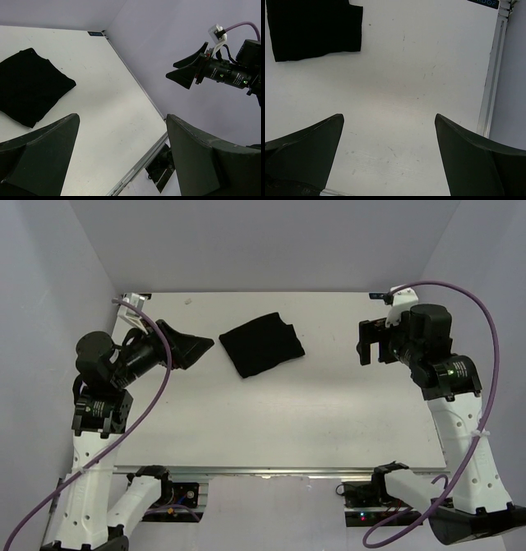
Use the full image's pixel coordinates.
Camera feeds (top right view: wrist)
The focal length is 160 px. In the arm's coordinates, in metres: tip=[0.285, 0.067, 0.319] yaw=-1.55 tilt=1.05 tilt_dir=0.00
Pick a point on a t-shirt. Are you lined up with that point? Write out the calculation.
T-shirt: pixel (313, 28)
Where the gripper would land if lowered straight down: (387, 124)
Offset right in the picture ≈ -0.218 m
Offset up in the picture ≈ 0.266 m
Picture right, in the arm's axes = (cos(yaw), sin(yaw)) = (cos(-1.55), sin(-1.55)) = (0.021, -1.000)
Picture up, in the arm's axes = (-sin(yaw), cos(yaw)) = (1.000, 0.021)
Move = offset right · picture right + offset up · picture up = -0.218 · (0.021, -1.000) + 0.266 · (1.000, 0.021) = (0.261, 0.224) m
New position = tip + move = (0.285, 0.067) + (0.261, 0.224) = (0.546, 0.291) m
Distance to move = √(0.261² + 0.224²) = 0.344 m
Lined up (within 0.02 m)? 0.344 ≥ 0.02, so no
